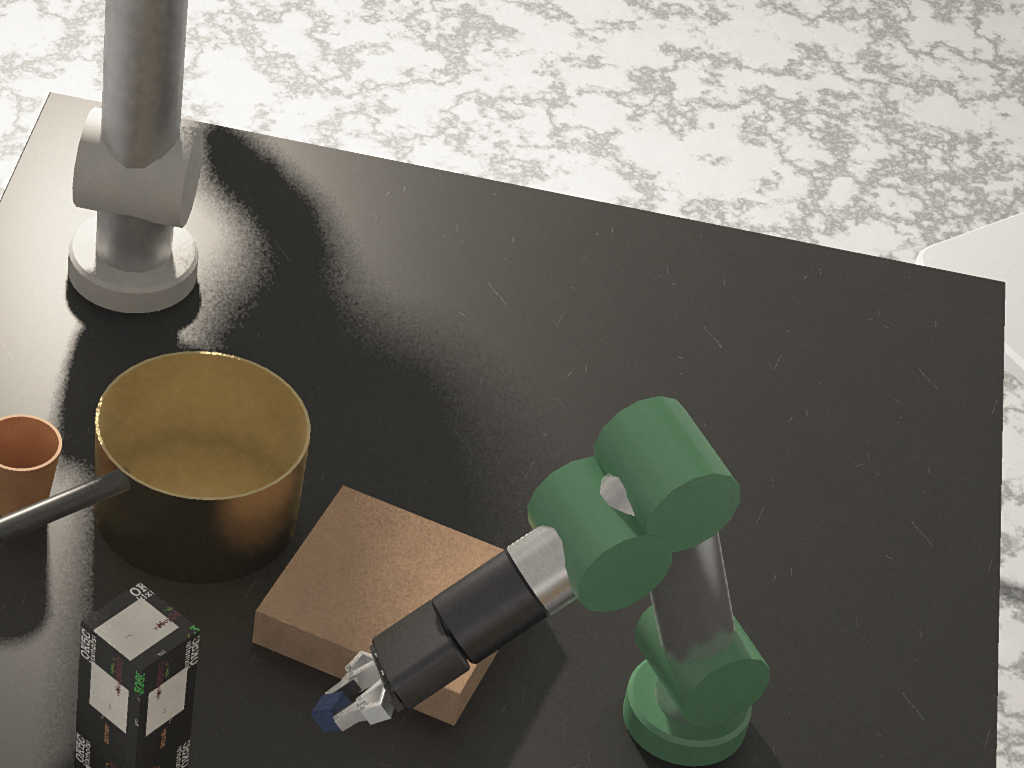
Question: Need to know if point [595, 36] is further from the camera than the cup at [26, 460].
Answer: Yes.

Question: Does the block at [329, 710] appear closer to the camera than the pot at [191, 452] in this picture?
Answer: Yes.

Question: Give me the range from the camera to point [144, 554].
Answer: 2.60m.

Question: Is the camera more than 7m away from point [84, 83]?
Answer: No.

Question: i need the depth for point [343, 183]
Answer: 3.08m.

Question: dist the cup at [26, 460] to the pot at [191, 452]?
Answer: 0.17m.

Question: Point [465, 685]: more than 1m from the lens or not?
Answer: Yes.

